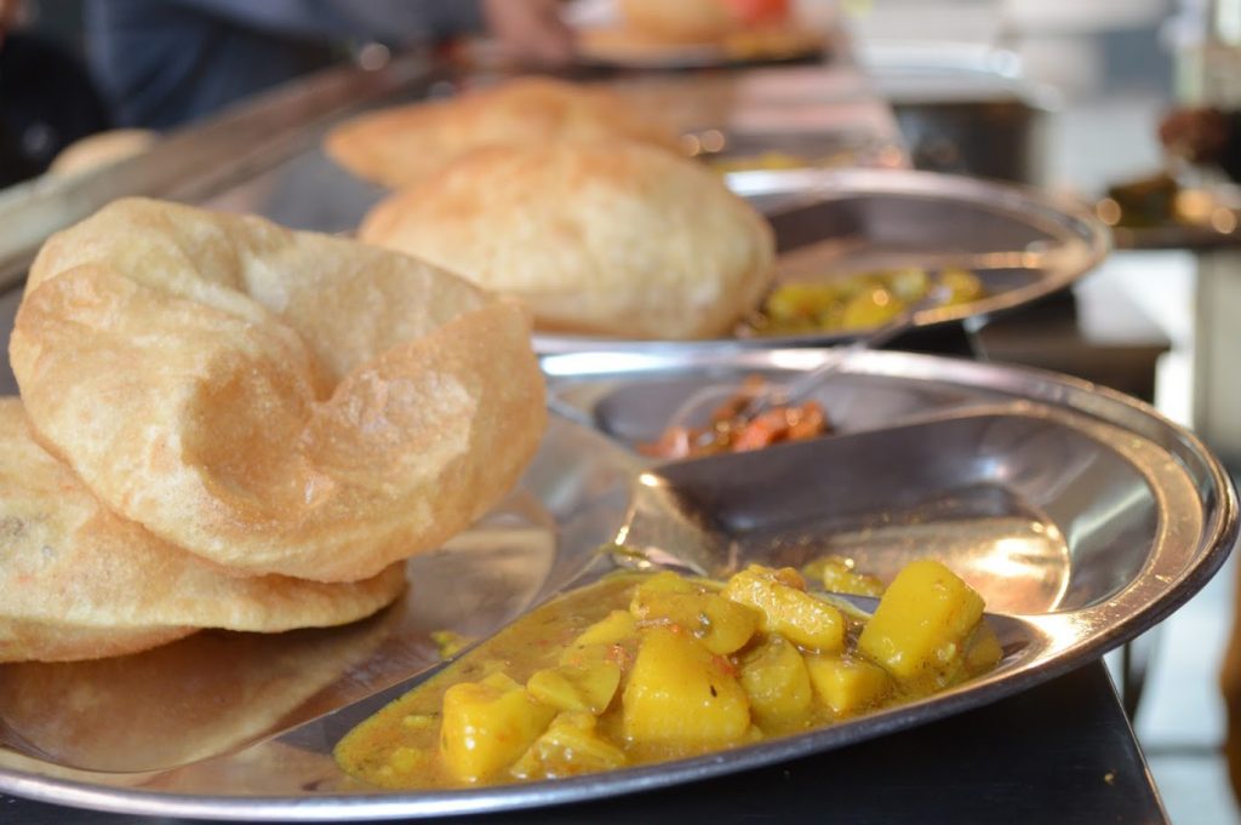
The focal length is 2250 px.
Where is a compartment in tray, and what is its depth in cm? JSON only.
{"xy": [925, 505], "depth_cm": 59.8}
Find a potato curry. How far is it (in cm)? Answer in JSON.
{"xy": [673, 675], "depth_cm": 46.2}
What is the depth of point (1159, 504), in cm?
54.1
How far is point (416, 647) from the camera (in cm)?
52.1
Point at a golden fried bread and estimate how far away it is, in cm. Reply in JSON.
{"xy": [274, 389], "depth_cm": 51.5}
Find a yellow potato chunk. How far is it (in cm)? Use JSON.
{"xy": [922, 624], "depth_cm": 48.4}
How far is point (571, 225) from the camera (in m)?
0.745
